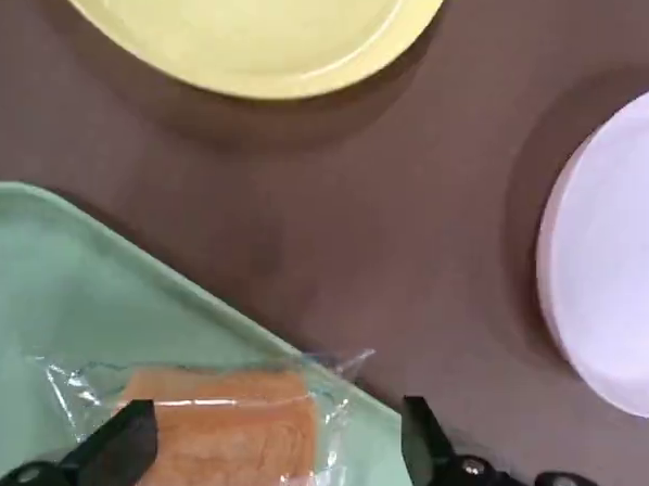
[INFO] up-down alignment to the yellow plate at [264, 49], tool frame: 5.5 inches up
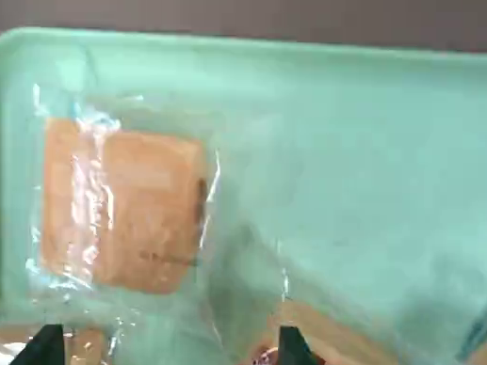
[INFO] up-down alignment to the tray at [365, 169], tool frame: 2.7 inches up
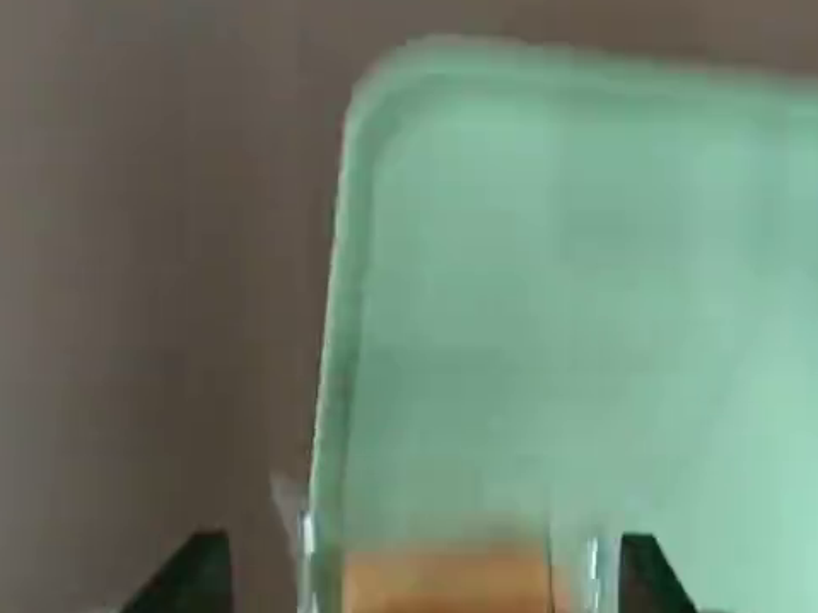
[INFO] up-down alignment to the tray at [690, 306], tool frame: 1.9 inches up
